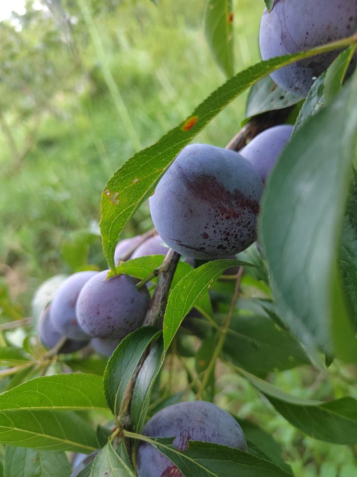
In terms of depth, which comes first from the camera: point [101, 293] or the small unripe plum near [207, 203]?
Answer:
The small unripe plum near [207, 203].
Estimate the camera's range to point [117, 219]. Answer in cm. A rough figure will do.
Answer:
21 centimeters.
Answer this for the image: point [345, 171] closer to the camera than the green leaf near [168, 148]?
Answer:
Yep.
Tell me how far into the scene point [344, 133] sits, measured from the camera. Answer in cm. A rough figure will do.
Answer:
15 centimeters.
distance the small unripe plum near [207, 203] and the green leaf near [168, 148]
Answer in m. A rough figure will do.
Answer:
0.04 meters.
